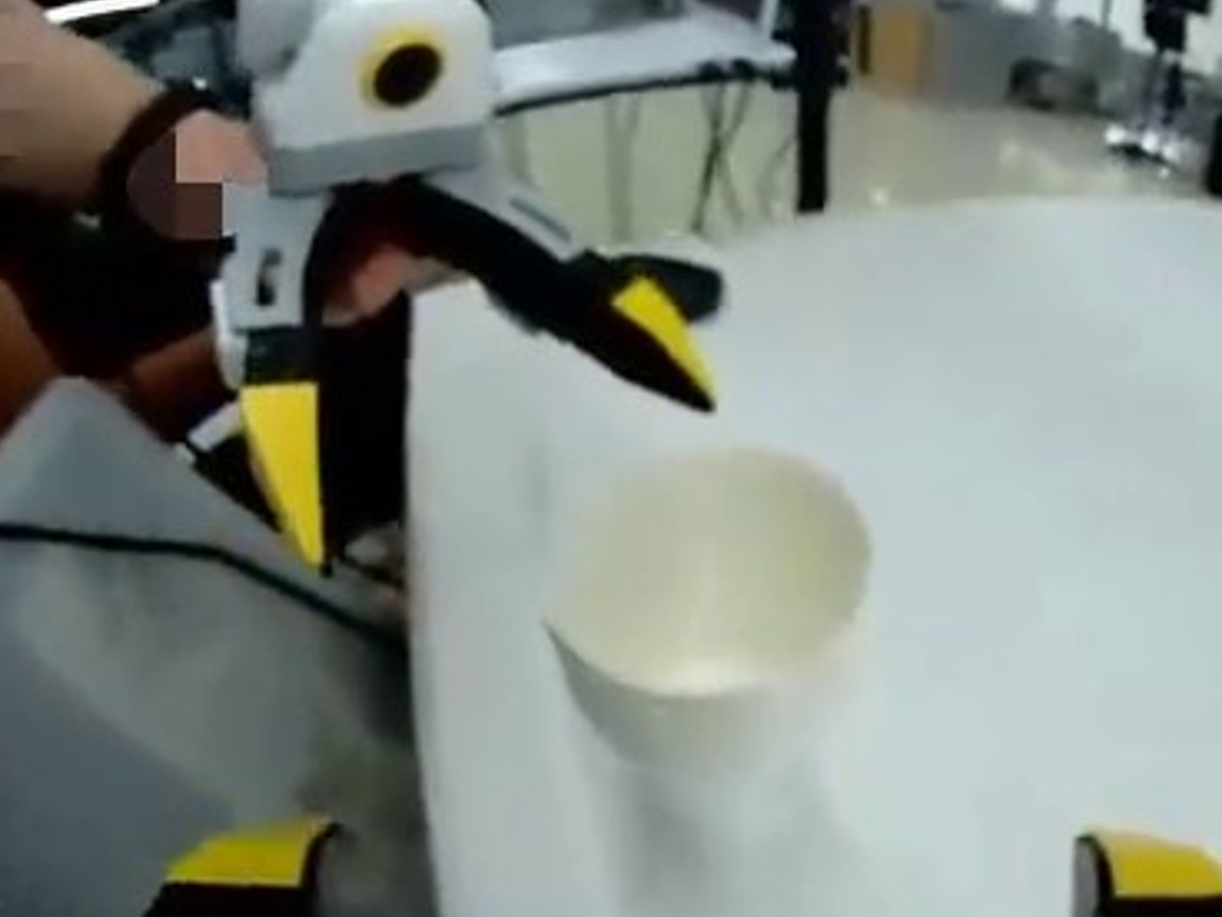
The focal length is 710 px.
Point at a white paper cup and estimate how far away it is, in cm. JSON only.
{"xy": [705, 603], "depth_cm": 16.4}
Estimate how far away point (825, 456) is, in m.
0.338
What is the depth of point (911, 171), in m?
3.188
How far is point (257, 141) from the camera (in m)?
0.163
